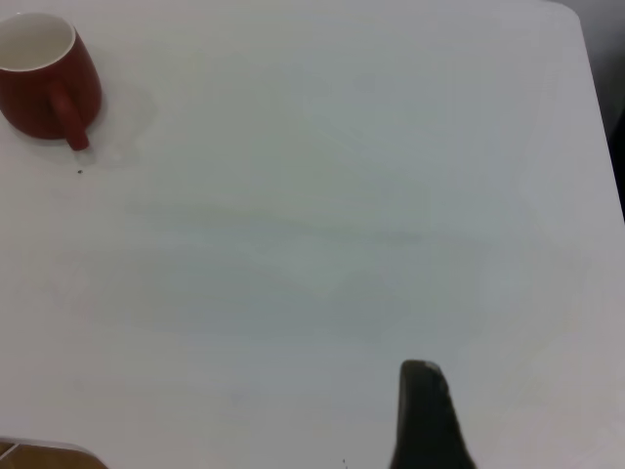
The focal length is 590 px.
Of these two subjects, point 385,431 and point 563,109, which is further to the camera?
point 563,109

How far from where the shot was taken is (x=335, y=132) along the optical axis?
0.597 m

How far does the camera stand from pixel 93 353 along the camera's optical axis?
0.474 metres

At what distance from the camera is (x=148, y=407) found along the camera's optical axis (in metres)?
0.455

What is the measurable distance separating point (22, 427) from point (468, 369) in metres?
0.344

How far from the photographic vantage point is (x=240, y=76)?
0.628 m

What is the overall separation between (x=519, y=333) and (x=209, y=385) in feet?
0.845

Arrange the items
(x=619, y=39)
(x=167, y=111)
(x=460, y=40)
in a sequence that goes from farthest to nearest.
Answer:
1. (x=619, y=39)
2. (x=460, y=40)
3. (x=167, y=111)

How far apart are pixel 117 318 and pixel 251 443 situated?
15.0 centimetres

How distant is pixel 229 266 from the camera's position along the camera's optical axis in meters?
0.518

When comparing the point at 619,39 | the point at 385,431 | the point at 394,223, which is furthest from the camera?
the point at 619,39

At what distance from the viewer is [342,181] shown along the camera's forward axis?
1.865 ft

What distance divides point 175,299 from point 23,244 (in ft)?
0.470

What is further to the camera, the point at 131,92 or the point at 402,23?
the point at 402,23

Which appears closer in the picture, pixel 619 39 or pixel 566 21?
pixel 566 21

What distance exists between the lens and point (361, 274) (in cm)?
52.0

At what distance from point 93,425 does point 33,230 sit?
18.6cm

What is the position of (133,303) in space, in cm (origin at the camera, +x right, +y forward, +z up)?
(-14.5, 49.7, -5.3)

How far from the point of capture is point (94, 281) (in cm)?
50.5

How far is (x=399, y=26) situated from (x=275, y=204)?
27.8cm

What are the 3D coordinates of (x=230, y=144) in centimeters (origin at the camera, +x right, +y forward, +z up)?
(-7.5, 58.4, 9.4)

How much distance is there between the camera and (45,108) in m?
0.529

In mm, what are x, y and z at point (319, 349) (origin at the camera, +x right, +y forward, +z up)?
(10, 484, -90)
